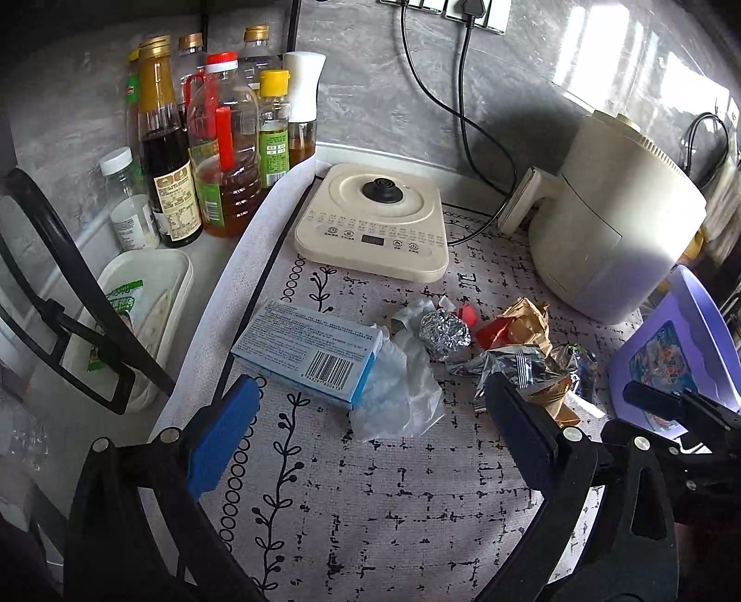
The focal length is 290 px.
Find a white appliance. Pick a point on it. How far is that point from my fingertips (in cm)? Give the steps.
Where the fingertips would meet: pixel (369, 371), depth ≈ 13.1 cm
White appliance: pixel (371, 220), depth ≈ 32.7 cm
Forward = object depth - fingertip depth = 32.7 - 13.1 = 19.6 cm
Right of the fingertips ≈ 0.2 cm
Down from the fingertips ≈ -12.4 cm
Distance = √(forward² + right² + down²) = √(19.6² + 0.2² + (-12.4)²) = 23.2 cm
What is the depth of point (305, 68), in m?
0.26
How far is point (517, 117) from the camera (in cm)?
33.4
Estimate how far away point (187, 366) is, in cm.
17.3
